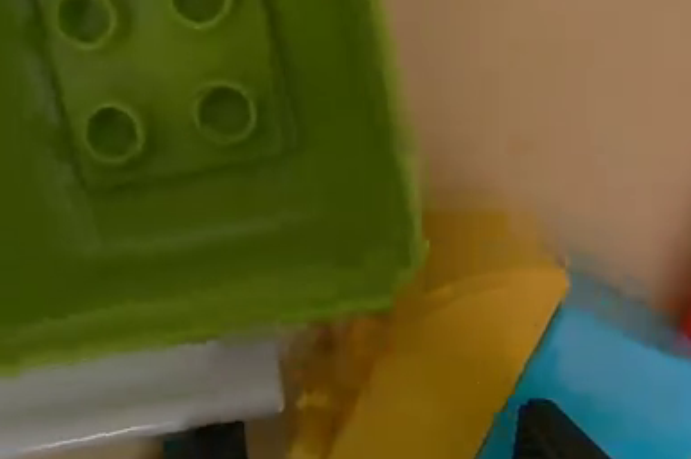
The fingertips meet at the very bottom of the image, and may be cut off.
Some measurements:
Question: Which is in closer range of the fingertips, the light blue block at pixel x=614, y=379 or the yellow sloped block at pixel x=410, y=443?
Answer: the yellow sloped block

Question: Is the green open box at pixel x=113, y=113 located at the right of the gripper, in this picture? Return a boolean.
Answer: false

Question: Determine the vertical component, in the gripper camera image, of the green open box at pixel x=113, y=113's offset from the gripper's pointing line.
Answer: up: 3.5 cm

